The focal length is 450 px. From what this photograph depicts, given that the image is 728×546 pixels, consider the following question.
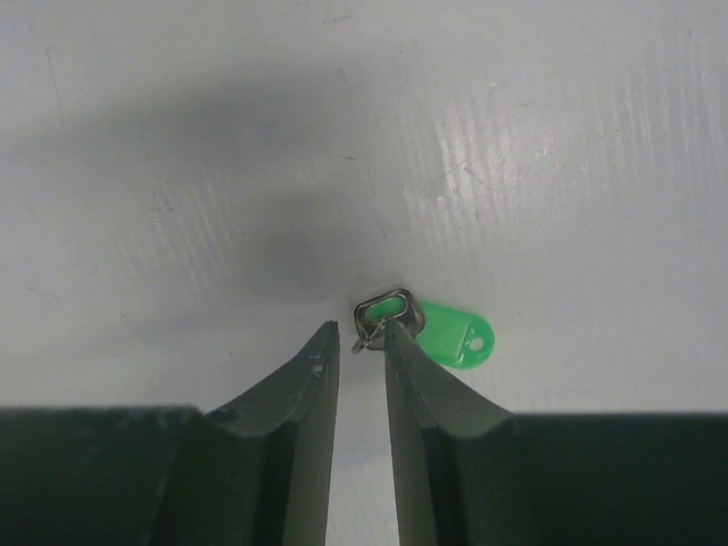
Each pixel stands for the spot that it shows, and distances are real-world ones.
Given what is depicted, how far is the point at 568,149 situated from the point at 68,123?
0.17 meters

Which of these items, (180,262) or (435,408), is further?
(180,262)

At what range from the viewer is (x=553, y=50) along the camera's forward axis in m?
0.15

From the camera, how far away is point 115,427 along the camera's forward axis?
0.03 metres

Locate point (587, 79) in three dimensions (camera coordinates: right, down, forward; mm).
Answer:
(75, -67, 148)

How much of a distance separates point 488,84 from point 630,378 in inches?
4.92

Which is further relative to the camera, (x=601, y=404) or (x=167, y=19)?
(x=601, y=404)

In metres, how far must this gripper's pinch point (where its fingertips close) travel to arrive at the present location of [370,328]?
0.01

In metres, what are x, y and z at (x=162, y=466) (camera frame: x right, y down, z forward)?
(-0.017, 0.015, 0.036)

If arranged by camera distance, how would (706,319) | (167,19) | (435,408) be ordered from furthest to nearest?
(706,319), (167,19), (435,408)

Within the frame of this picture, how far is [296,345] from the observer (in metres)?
0.17

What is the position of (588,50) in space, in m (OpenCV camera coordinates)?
(0.074, -0.076, 0.146)

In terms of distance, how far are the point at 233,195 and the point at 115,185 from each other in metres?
0.04

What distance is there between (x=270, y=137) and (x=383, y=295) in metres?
0.07

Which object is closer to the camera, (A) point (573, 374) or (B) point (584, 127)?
(B) point (584, 127)

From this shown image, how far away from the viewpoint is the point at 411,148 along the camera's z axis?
0.499ft

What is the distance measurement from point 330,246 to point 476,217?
0.174 feet

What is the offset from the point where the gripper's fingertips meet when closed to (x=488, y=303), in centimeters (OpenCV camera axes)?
(4.7, -0.9, 1.6)

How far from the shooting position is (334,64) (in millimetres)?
146

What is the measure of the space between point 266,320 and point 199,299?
1.01 inches

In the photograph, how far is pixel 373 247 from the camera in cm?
16.0

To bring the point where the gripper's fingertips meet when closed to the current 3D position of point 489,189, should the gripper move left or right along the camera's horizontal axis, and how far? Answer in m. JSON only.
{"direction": "right", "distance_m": 0.045}

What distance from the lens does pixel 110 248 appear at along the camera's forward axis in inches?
6.23

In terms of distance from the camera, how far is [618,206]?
0.16m

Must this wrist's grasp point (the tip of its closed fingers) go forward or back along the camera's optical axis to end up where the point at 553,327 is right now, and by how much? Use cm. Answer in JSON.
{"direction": "forward", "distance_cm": 1.9}

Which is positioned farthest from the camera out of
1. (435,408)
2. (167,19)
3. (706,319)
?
(706,319)

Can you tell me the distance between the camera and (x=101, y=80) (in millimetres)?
145
